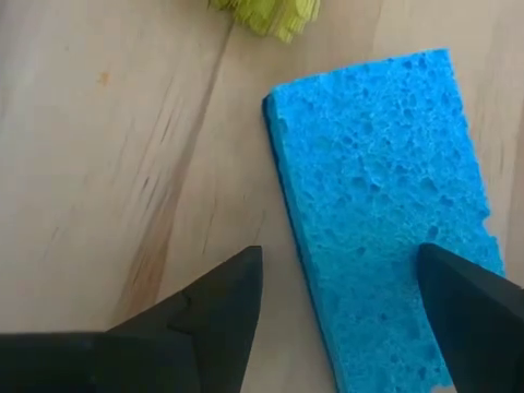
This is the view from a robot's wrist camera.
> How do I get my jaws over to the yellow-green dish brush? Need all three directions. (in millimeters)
left 20 mm, then up 69 mm, then forward 16 mm
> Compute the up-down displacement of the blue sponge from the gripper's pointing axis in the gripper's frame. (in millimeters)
up 28 mm
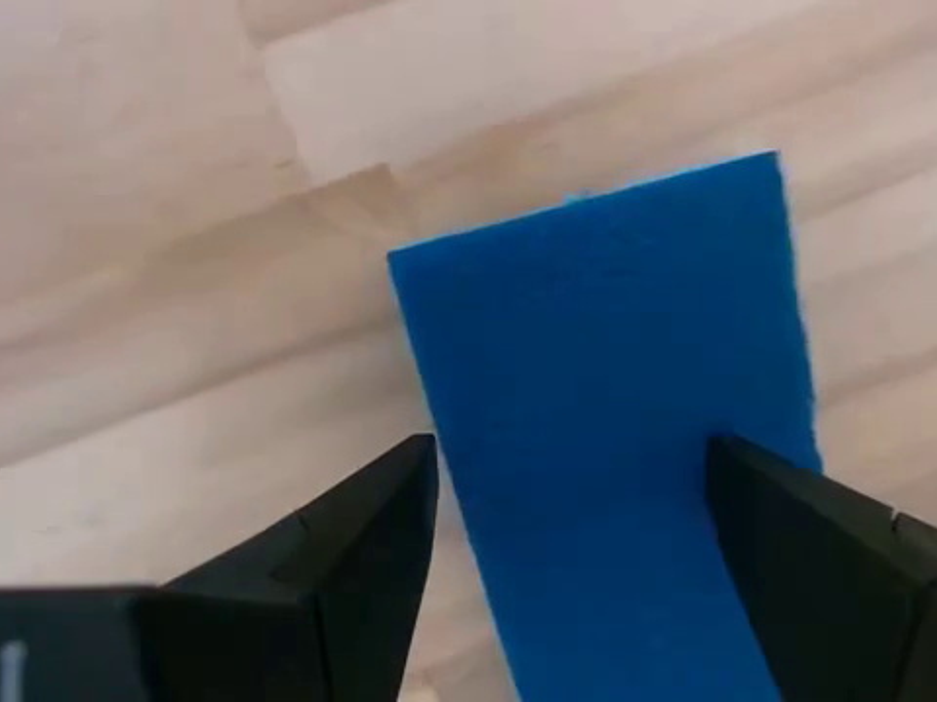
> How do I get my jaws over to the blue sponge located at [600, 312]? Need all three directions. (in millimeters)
right 2 mm, then up 28 mm, then forward 0 mm
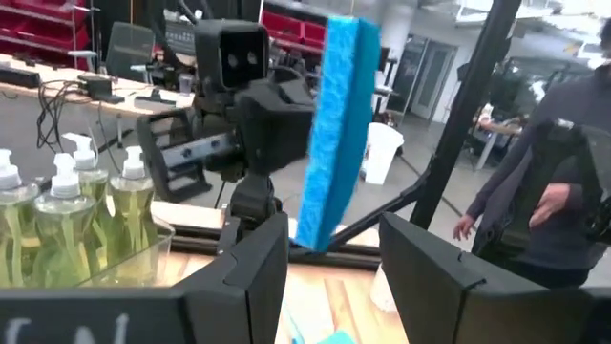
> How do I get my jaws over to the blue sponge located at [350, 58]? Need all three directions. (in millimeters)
right 6 mm, then up 57 mm, then forward 31 mm
